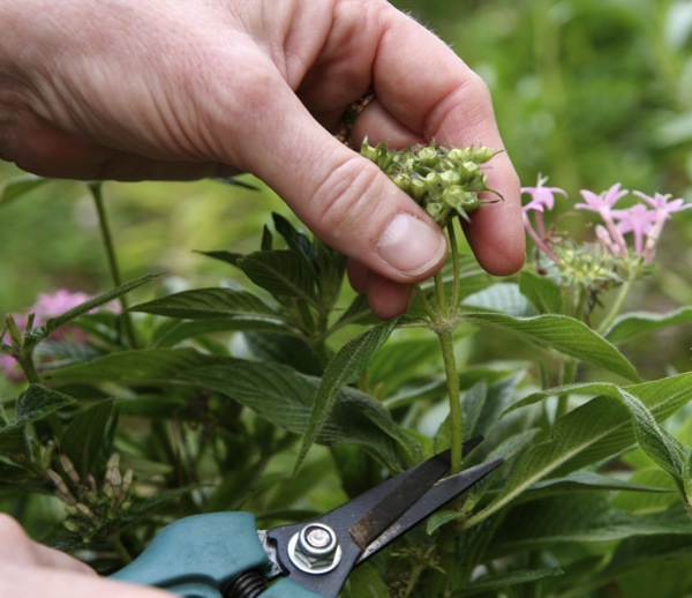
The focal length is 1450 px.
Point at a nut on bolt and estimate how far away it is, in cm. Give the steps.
Location: (315, 548)
Edges: (288, 543), (340, 555)
Size in the image = sqrt((340 - 288)^2 + (555 - 543)^2) = 53 px
Real size ≈ 1.3 cm
Depth = focal length * real size / size in the image = 1450 * 1.3 / 53 = 35.6 cm
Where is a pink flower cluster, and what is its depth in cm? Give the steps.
Location: (610, 218)
Edges: (523, 211), (691, 207)
Size in the image = sqrt((691 - 523)^2 + (211 - 207)^2) = 168 px
Real size ≈ 5.0 cm
Depth = focal length * real size / size in the image = 1450 * 5.0 / 168 = 43.2 cm
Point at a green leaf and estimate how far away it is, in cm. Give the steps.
Location: (250, 390)
Edges: (50, 373), (410, 442)
Size in the image = sqrt((410 - 50)^2 + (442 - 373)^2) = 367 px
Real size ≈ 10.4 cm
Depth = focal length * real size / size in the image = 1450 * 10.4 / 367 = 41.1 cm
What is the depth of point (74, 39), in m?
0.404
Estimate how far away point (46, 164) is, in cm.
47.3
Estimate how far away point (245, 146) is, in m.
0.387
